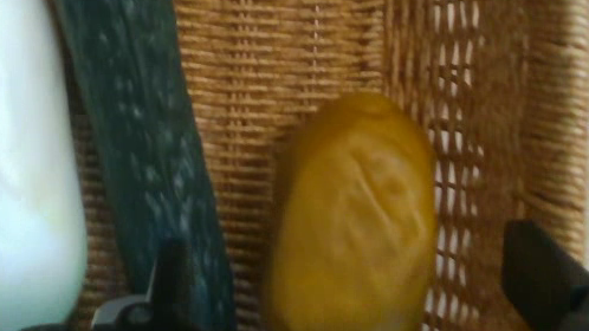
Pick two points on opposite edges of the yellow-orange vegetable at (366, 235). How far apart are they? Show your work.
Physical size ≈ 5.1 cm
Endpoints: (275, 224), (437, 244)
Apparent size = √((437 − 275)² + (244 − 224)²) = 163 px
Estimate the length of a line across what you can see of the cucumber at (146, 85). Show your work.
Physical size ≈ 3.4 cm
Endpoints: (83, 99), (184, 78)
Apparent size = √((184 − 83)² + (99 − 78)²) = 103 px
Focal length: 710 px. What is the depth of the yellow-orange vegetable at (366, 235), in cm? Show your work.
Depth = focal length × physical size / apparent size = 710 × 5.1 / 163 = 22.2 cm
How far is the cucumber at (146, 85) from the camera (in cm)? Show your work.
Depth = focal length × physical size / apparent size = 710 × 3.4 / 103 = 23.4 cm
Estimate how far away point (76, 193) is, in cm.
23.9
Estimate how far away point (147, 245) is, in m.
0.23
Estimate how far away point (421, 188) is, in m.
0.23
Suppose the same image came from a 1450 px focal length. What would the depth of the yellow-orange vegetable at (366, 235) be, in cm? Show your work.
Depth = focal length × physical size / apparent size = 1450 × 5.1 / 163 = 45.4 cm
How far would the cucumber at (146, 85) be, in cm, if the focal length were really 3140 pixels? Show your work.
Depth = focal length × physical size / apparent size = 3140 × 3.4 / 103 = 103.7 cm
